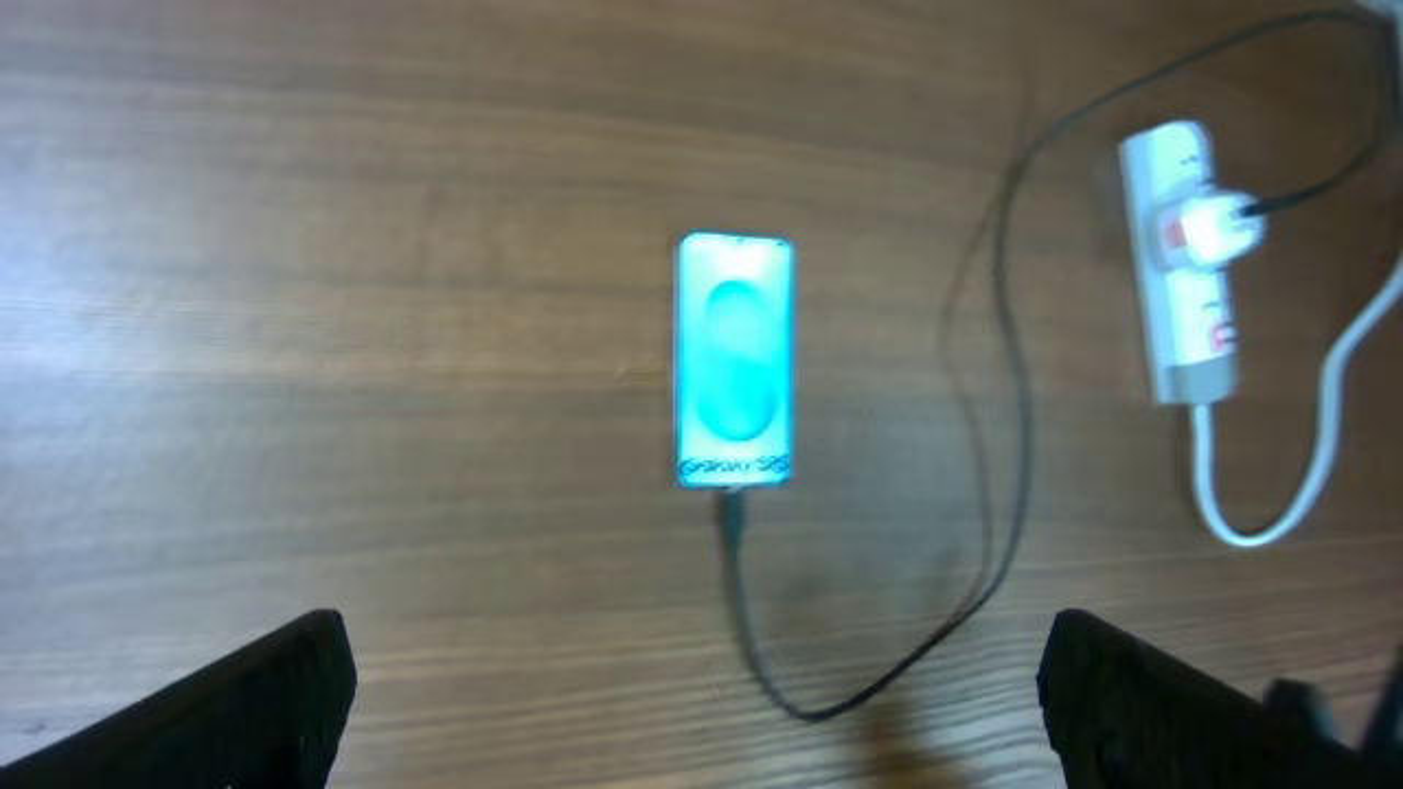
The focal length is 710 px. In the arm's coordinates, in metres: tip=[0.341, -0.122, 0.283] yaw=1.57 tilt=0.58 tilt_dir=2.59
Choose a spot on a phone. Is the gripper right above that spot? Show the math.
Phone: at (733, 332)
Spot straight below the gripper: (519, 472)
Gap right in the picture ≈ 0.119 m
Gap up in the picture ≈ 0.081 m
Picture right, in the arm's axes = (cos(yaw), sin(yaw)) = (cos(1.57), sin(1.57)) = (0.001, 1.000)
Picture up, in the arm's axes = (-sin(yaw), cos(yaw)) = (-1.000, 0.001)
Move = gap right * picture right + gap up * picture up = 0.119 * (0.001, 1.000) + 0.081 * (-1.000, 0.001) = (-0.081, 0.119) m
Goal = tip + move = (0.341, -0.122) + (-0.081, 0.119) = (0.260, -0.003) m
Length of the move = sqrt((-0.081)^2 + 0.119^2) = 0.144 m
Lined up (within 0.02 m)? 0.144 >= 0.02, so no
